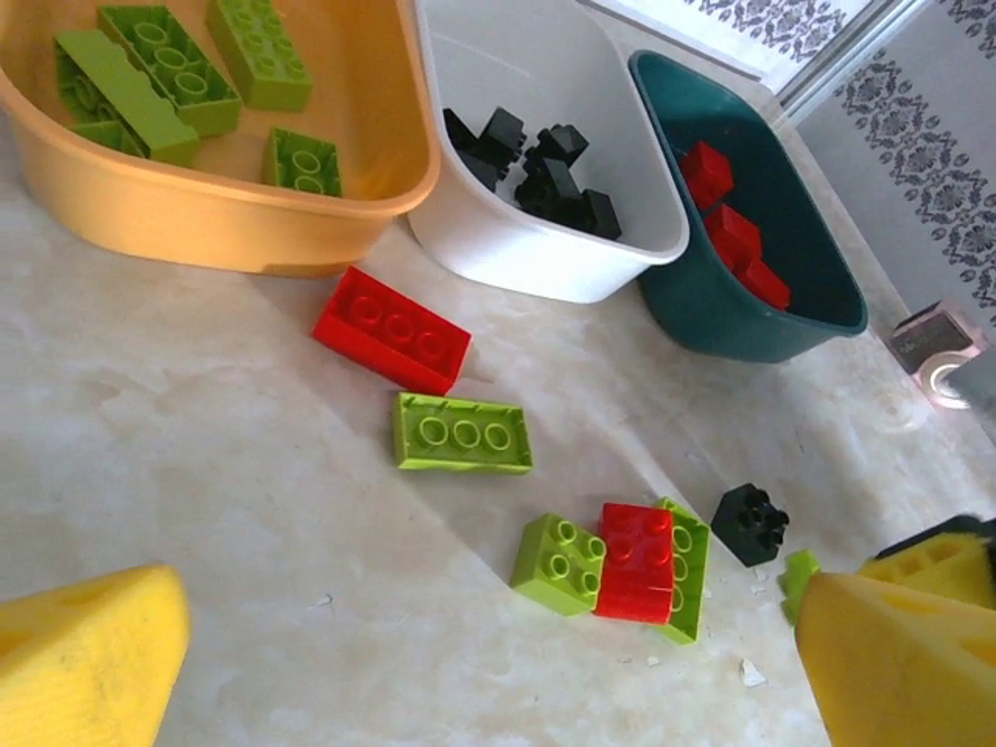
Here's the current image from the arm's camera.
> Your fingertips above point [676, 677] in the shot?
Yes.
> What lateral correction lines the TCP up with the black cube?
Estimate: 13.8 cm right.
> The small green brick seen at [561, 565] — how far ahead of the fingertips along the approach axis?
12.5 cm or so.
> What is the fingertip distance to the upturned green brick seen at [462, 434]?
Close to 18.2 cm.
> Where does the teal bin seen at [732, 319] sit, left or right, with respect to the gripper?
Pretty sure it's right.
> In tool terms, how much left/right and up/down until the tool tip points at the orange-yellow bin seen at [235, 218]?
You'd go 9.5 cm left and 2.6 cm up.
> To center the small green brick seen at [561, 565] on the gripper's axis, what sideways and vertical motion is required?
Move 2.9 cm right and 10.9 cm down.
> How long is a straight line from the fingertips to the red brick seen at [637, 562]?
Distance is 19.4 cm.
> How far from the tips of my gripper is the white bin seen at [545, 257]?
approx 23.9 cm
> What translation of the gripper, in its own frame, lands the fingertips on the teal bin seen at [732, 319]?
Shift 14.4 cm right, 5.8 cm down and 27.8 cm forward.
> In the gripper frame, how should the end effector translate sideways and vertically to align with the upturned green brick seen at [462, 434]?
It's 1.3 cm left and 7.1 cm down.
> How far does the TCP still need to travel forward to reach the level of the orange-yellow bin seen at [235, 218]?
Estimated 15.8 cm.
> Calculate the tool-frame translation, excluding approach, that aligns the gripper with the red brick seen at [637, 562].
Shift 6.4 cm right and 11.9 cm down.
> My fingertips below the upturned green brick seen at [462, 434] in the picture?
Yes.
